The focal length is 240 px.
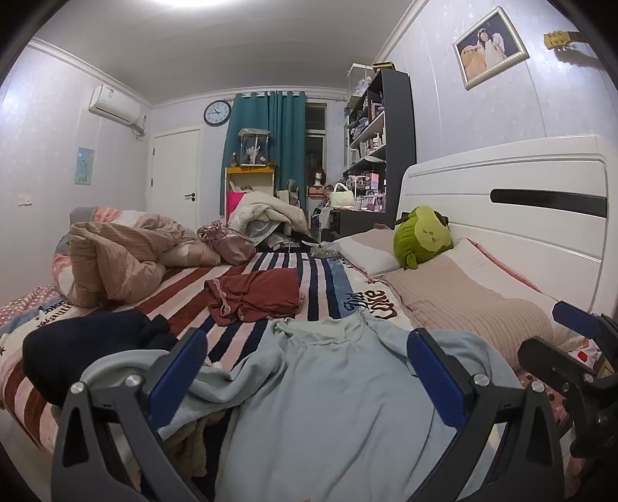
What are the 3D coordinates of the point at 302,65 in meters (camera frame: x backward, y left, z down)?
(-2.213, 0.060, -2.430)

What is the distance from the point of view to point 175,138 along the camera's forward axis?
2.774 metres

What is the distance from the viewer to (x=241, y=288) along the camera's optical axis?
0.676 meters

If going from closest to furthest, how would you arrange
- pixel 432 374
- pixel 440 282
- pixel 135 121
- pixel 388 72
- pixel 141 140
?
pixel 432 374 < pixel 440 282 < pixel 388 72 < pixel 135 121 < pixel 141 140

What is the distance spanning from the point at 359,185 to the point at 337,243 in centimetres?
119.7

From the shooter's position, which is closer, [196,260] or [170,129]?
[196,260]

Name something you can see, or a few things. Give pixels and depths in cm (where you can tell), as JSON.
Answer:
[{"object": "bed", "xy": [317, 277], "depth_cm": 102.0}, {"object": "green plush", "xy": [422, 236], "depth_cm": 83.8}, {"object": "dark navy garment", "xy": [88, 347]}, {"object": "pillows", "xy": [463, 301], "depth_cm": 50.0}, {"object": "headboard", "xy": [540, 200]}, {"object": "red garment", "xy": [254, 297], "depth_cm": 66.8}]

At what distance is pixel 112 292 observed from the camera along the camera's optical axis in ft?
1.771

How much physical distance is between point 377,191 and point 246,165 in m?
1.658

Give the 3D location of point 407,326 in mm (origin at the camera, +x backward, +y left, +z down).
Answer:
(-578, -268, 174)

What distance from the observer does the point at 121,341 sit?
19.5 centimetres

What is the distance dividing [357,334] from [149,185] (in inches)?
145.19

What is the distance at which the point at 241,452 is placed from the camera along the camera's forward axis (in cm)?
21.7

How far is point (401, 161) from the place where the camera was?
61.03 inches

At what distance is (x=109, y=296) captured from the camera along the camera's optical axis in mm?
537

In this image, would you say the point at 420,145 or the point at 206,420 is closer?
the point at 206,420

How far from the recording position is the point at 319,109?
2.890 metres

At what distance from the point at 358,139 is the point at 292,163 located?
0.970 metres
